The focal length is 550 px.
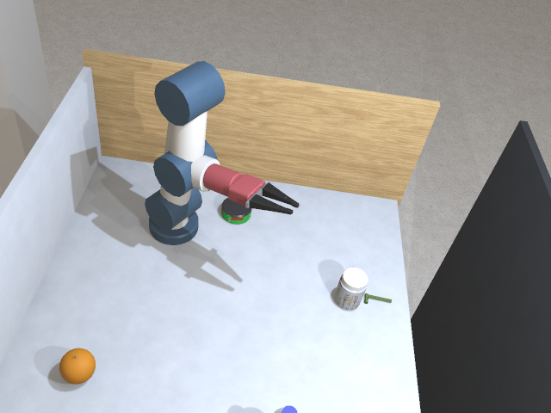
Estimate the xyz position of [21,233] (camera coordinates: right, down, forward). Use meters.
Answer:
(-0.546, 0.058, 1.160)

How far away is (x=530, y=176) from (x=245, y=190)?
719 mm

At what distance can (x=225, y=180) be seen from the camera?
1183 mm

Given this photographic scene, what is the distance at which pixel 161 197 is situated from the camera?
4.476 feet

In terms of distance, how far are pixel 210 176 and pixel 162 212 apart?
243 mm

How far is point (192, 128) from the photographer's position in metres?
1.16

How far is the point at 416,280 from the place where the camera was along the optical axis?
7.810 feet

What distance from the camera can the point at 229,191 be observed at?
46.16 inches

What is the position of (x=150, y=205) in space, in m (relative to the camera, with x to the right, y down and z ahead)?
(-0.320, -0.003, 1.394)

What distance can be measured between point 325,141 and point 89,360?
0.84m

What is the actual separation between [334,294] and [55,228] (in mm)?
721

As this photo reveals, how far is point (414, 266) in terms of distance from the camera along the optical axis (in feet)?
7.99

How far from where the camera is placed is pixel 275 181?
65.99 inches

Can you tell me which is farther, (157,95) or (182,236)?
(182,236)

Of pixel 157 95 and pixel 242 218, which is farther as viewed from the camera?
pixel 242 218

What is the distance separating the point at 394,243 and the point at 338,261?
185 mm

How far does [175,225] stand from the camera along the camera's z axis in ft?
4.58

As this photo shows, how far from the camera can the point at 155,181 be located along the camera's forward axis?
161.0 centimetres

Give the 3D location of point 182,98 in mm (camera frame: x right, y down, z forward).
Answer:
(-187, -216, 1092)

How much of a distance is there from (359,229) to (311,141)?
285 mm
